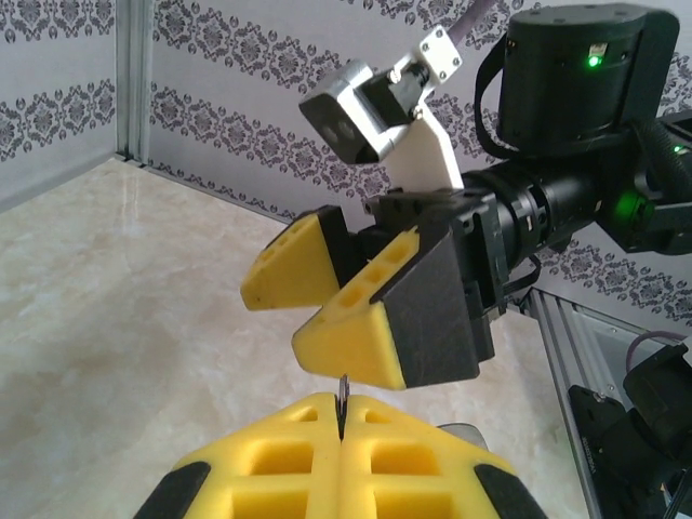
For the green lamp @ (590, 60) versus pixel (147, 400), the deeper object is pixel (147, 400).
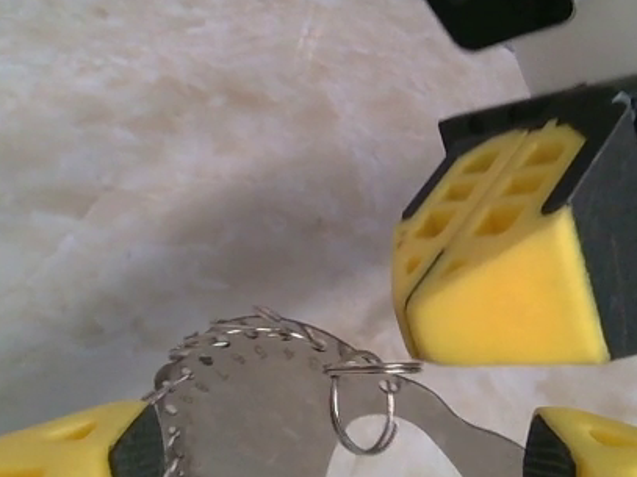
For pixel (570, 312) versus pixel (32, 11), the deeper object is pixel (32, 11).
